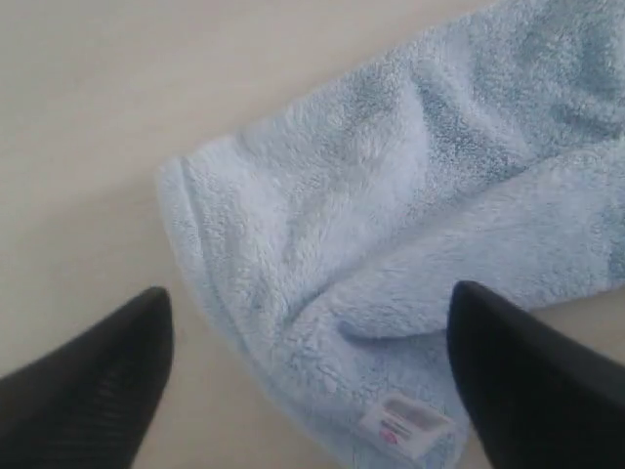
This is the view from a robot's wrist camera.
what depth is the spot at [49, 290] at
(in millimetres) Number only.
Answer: 333
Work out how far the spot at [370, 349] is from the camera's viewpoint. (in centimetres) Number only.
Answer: 23.5
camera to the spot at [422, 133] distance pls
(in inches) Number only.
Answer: 10.7
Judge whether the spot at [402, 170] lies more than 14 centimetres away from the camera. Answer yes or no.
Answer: Yes.
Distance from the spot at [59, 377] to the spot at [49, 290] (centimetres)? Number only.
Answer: 29.7
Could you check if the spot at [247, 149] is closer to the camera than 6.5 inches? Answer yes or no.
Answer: No.
